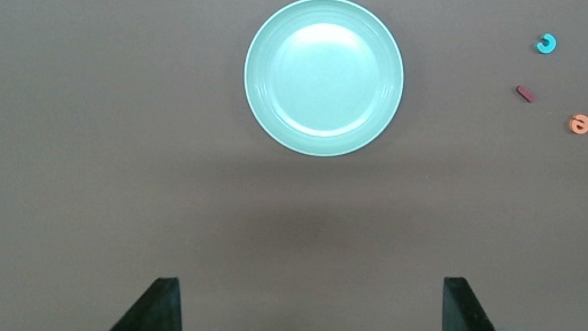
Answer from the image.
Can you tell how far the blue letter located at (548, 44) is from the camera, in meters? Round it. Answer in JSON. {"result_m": 0.58}
